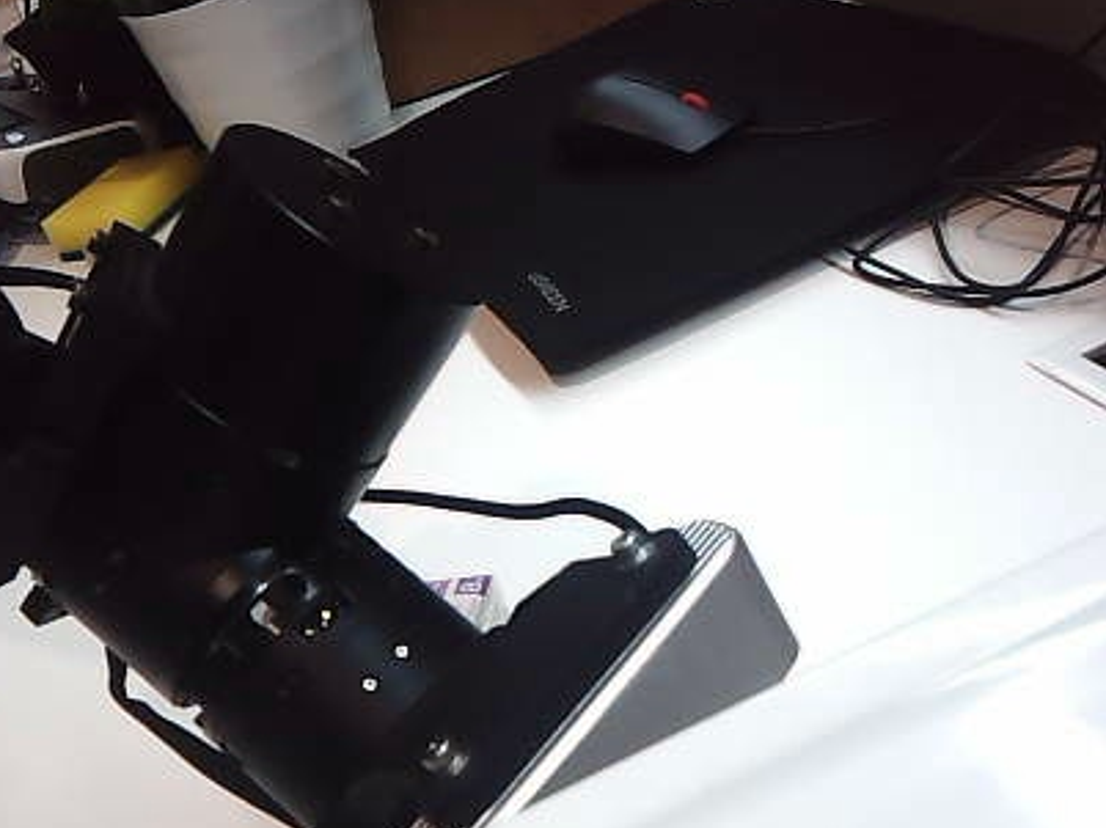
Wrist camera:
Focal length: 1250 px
Which has the larger depth value, the mouse or the plant pot?
The plant pot.
Measure the mouse for me, longest side. Round it.
4in.
